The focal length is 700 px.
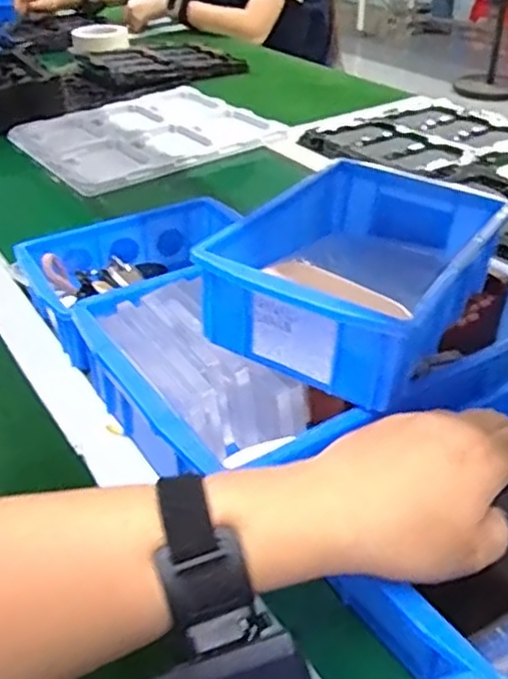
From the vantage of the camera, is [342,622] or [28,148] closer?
[342,622]

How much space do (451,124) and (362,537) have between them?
32.65 inches

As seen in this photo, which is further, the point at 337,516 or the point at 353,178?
the point at 353,178

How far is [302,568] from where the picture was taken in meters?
0.295

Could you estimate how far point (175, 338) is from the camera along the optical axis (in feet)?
1.548

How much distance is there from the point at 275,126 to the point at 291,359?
0.673 metres

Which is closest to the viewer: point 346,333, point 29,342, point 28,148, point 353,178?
point 346,333

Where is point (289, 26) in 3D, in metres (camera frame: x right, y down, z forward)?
(0.083, -0.753, 1.677)

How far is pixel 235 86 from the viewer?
131.3 cm

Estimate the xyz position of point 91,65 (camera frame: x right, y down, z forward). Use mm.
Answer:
(-298, -504, 1255)

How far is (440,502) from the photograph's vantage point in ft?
1.013

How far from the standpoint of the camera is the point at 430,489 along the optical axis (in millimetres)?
311

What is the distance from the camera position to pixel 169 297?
50.4 cm

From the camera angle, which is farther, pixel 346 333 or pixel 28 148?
pixel 28 148

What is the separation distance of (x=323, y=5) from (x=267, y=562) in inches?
68.91

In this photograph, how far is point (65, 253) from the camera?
2.063 feet

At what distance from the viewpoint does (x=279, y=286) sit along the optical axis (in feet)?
1.254

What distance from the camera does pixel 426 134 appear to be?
0.971 metres

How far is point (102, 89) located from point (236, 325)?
0.974 meters

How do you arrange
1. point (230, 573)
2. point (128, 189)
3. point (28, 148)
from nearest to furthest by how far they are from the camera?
point (230, 573)
point (128, 189)
point (28, 148)

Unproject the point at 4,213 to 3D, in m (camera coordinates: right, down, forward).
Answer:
(-0.405, -0.205, 1.105)

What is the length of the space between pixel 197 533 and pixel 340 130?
824 millimetres
